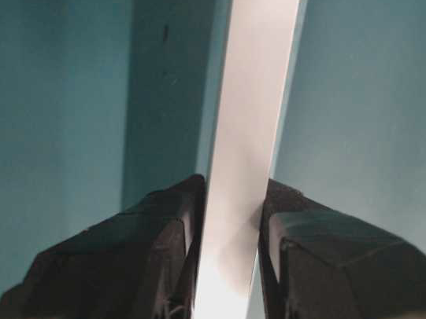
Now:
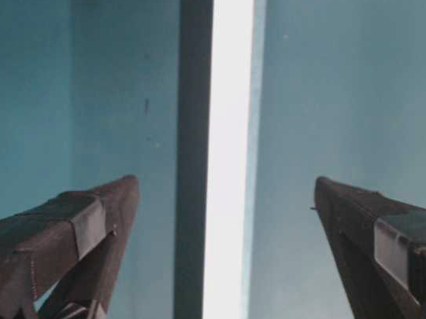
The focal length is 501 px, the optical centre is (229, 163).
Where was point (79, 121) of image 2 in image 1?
[84, 42]
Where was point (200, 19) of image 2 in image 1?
out of view
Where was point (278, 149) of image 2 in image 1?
[313, 101]
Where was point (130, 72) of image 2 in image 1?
out of view
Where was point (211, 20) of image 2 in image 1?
out of view
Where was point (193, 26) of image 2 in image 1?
out of view
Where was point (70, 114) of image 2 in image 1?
[74, 32]
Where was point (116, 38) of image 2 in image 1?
out of view
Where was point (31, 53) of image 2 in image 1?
out of view
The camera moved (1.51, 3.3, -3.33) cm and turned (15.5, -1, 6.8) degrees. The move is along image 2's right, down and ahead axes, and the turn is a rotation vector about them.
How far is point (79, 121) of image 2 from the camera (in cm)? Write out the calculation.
In image 1: (84, 42)
Lens distortion: small
Without the rotation = (84, 42) rotated by (-15.5, 1, -6.8) degrees = (92, 197)
Parallax in y = 197 - 121 = 76 px
Pixels from centre = 197 - 163 = 34 px
Depth = (focal length × move down - pixels from centre × move ahead) / parallax = (501 × 3.3 - 34 × (-3.33)) / 76 = (1653.3 - (-113.22)) / 76 = 1766.52 / 76 = 23.2 cm
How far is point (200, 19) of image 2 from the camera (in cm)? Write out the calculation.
In image 1: out of view, so can't triangulate
Depth ≈ 23.0 cm
